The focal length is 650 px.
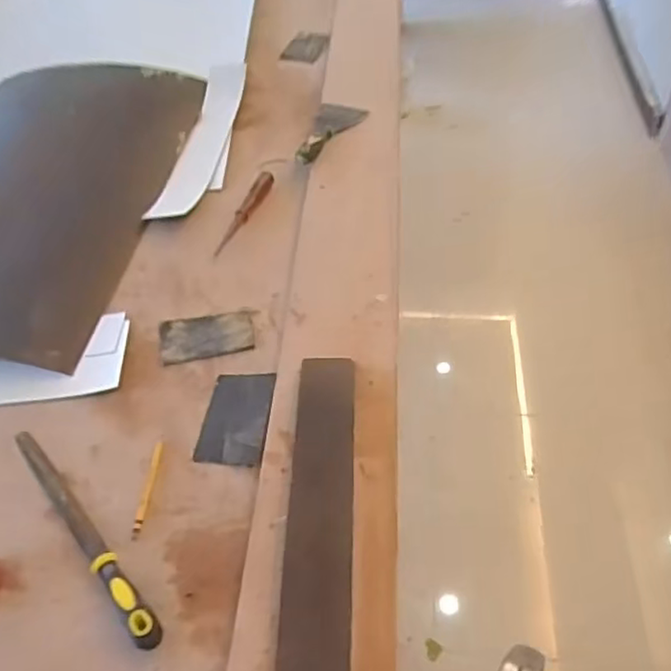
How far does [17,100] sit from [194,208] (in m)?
0.423

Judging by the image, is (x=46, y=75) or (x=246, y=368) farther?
(x=46, y=75)

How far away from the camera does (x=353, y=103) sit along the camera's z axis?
121.8 centimetres

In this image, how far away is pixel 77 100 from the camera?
119.2 cm

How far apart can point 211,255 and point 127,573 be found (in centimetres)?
46.9

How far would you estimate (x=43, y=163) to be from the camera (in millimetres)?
1106

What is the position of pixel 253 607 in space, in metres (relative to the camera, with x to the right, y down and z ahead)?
(-0.074, 0.244, 0.584)

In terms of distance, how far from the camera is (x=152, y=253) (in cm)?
95.5

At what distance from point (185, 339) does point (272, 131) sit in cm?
51.4

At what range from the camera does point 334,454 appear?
0.667 m

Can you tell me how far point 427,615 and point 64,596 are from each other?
4.230ft

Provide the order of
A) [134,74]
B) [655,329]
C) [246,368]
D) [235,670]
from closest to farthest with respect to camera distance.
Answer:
1. [235,670]
2. [246,368]
3. [134,74]
4. [655,329]

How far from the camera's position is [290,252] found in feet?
3.094

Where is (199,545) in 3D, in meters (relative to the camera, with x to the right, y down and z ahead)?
(-0.135, 0.209, 0.649)

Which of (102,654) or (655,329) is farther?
(655,329)

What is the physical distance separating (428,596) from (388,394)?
1.117 m

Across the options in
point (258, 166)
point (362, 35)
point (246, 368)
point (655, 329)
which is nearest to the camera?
point (246, 368)

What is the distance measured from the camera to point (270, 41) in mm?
1429

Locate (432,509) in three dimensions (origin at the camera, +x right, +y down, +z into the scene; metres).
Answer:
(0.260, 0.467, 1.747)

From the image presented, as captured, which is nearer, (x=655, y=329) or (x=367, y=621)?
(x=367, y=621)

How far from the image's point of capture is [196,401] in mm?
772

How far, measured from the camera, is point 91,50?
1.446 m

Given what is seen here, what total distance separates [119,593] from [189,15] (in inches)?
53.51
